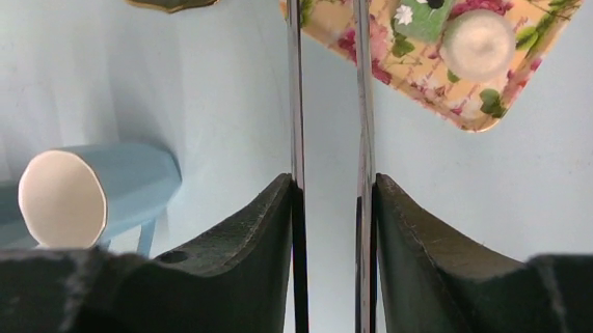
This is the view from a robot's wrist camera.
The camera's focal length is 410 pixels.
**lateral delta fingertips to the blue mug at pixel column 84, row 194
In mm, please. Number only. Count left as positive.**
221

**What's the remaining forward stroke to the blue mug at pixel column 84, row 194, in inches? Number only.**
4.1

